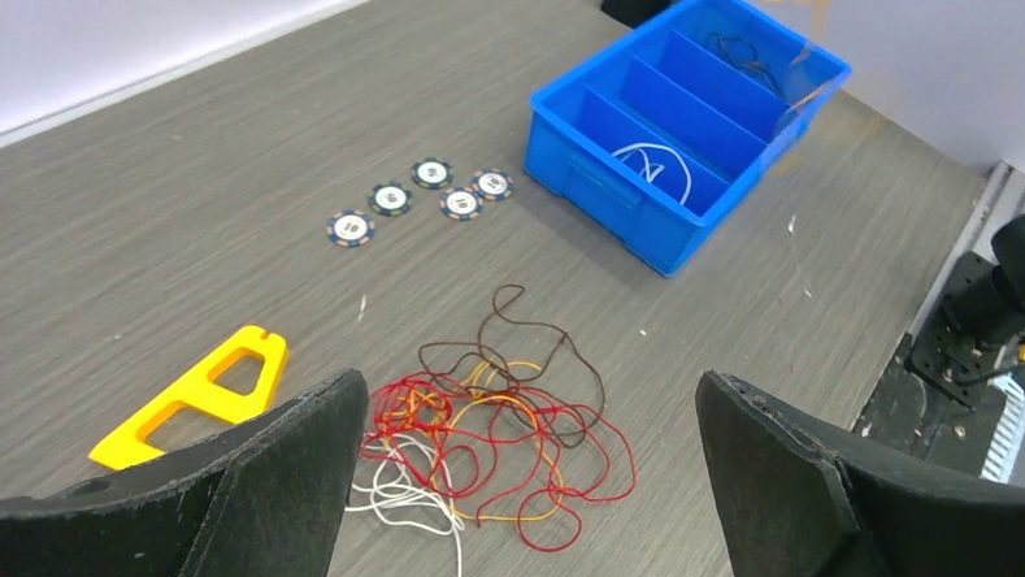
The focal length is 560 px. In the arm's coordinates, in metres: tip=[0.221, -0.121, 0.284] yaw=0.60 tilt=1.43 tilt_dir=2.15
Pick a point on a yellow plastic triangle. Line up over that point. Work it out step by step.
Yellow plastic triangle: at (120, 451)
Going straight down, the gripper lands at: (478, 551)
Offset right in the picture ≈ -0.236 m
Offset up in the picture ≈ 0.051 m
Picture right, in the arm's axes = (cos(yaw), sin(yaw)) = (cos(0.60), sin(0.60)) = (0.825, 0.565)
Picture up, in the arm's axes = (-sin(yaw), cos(yaw)) = (-0.565, 0.825)
Move = offset right × picture right + offset up × picture up = -0.236 × (0.825, 0.565) + 0.051 × (-0.565, 0.825) = (-0.224, -0.091) m
Target = tip + move = (0.221, -0.121) + (-0.224, -0.091) = (-0.003, -0.212) m
Length of the move = √((-0.224)² + (-0.091)²) = 0.242 m
Already lined up (within 0.02 m)? 0.242 ≥ 0.02, so no
